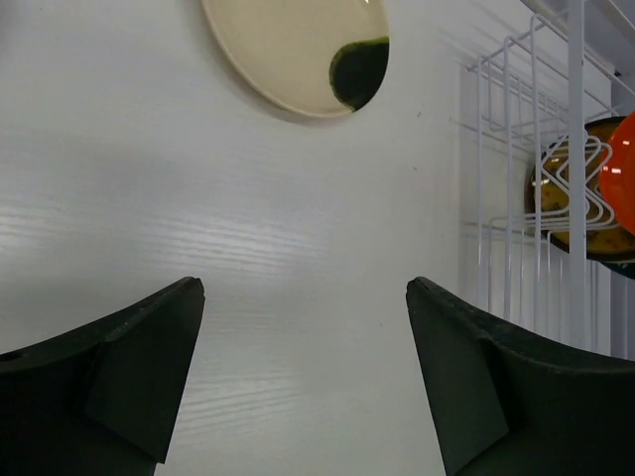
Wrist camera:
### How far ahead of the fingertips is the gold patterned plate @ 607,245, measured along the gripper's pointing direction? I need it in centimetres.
~16.4cm.

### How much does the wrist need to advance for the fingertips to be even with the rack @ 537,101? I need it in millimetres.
~339mm.

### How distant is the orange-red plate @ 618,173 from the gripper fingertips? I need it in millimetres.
~361mm.

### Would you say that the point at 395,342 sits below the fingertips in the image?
Yes.

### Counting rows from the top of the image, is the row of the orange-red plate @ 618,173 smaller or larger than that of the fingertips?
Smaller.

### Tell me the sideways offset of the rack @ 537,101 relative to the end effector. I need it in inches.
Right by 10.5in.

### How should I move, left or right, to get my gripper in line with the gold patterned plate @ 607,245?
Right.

